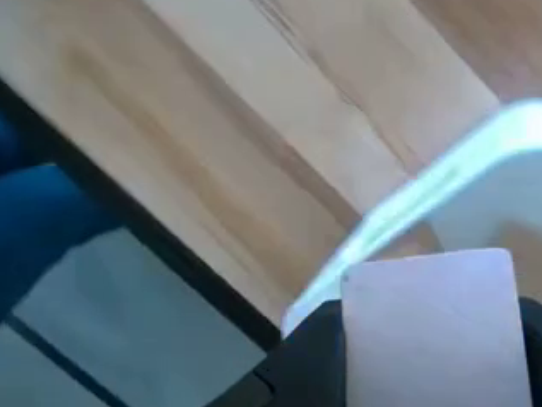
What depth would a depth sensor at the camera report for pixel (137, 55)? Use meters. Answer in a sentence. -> Along the camera's viewing axis, pixel (137, 55) is 0.288 m out.
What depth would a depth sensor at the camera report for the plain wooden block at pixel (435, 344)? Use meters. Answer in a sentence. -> Along the camera's viewing axis, the plain wooden block at pixel (435, 344) is 0.087 m out.
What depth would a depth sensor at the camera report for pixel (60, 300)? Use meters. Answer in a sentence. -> Along the camera's viewing axis, pixel (60, 300) is 1.776 m out.
